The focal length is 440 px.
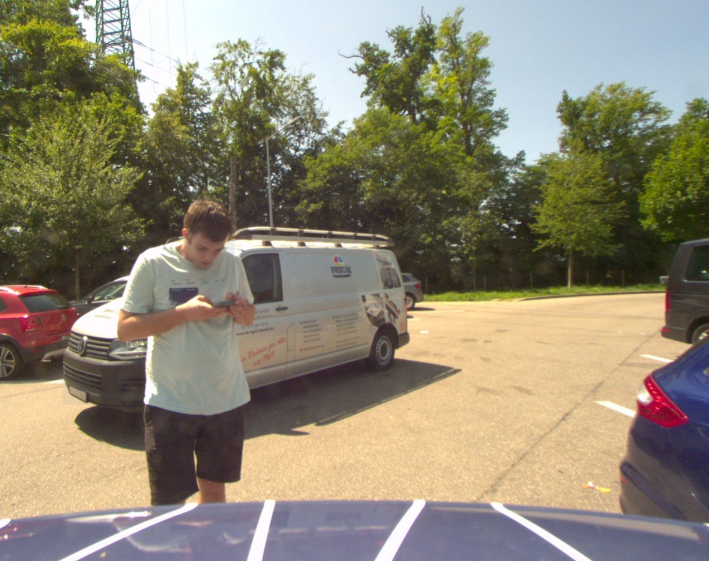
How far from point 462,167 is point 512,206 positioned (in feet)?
28.3

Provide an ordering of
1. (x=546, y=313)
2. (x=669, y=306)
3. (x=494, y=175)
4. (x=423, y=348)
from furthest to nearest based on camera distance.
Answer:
(x=494, y=175) → (x=546, y=313) → (x=423, y=348) → (x=669, y=306)

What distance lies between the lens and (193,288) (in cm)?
164

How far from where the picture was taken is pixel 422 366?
8.08 meters

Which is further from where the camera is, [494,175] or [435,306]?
[494,175]

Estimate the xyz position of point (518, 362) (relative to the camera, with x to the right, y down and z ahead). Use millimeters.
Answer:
(2734, 1428, 8435)

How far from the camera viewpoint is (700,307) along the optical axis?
7.75 meters

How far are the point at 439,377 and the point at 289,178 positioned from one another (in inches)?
951

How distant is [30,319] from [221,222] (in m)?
20.3

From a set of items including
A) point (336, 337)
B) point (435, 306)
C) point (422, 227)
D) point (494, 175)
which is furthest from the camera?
point (494, 175)

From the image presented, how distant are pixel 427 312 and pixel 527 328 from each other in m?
5.24

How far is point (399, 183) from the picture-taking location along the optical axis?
2826 centimetres

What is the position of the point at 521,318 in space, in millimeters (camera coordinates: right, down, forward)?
(5193, 1229, 15694)

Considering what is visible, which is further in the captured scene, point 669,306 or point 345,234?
point 345,234

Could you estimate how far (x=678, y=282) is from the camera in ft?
26.2

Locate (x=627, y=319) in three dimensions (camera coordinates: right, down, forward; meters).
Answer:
(8.02, 1.19, 15.35)

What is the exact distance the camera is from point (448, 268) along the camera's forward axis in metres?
32.0

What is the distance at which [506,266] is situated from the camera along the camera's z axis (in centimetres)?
3767

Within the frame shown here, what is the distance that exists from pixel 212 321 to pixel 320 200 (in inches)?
996

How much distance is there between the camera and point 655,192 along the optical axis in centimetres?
2991

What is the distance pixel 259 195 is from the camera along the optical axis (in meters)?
31.1

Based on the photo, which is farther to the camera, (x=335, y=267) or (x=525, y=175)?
(x=525, y=175)

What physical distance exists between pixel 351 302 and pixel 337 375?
3.34 feet
